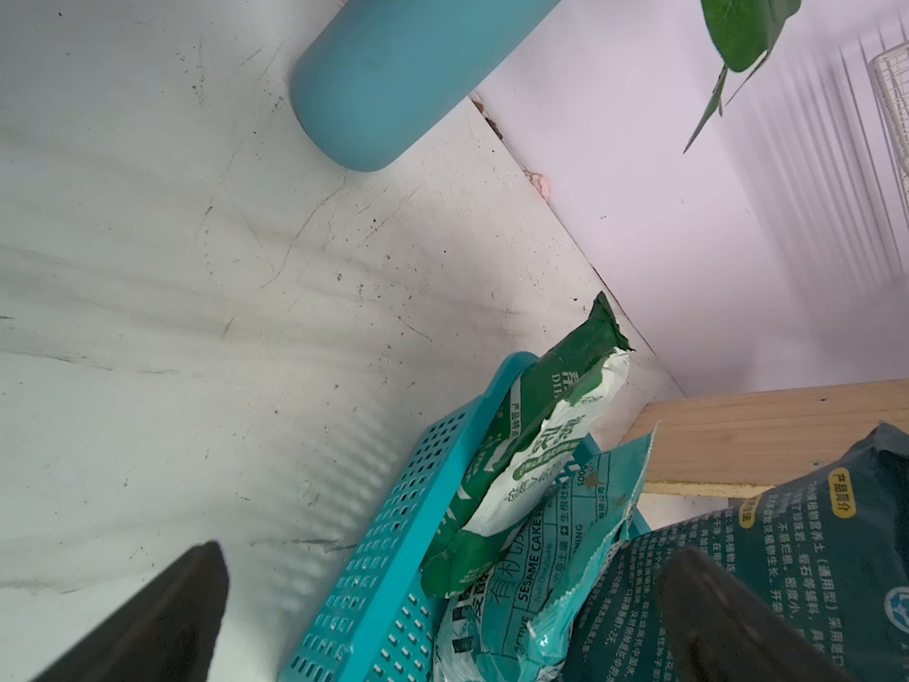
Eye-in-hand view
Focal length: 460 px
need to line the fingers up with the bag at column 847, row 547, which way, left or right?
A) left B) right
B
remaining fingertip advance to the bag at column 847, row 547?
A) 7.2 centimeters B) 14.7 centimeters C) 10.3 centimeters
A
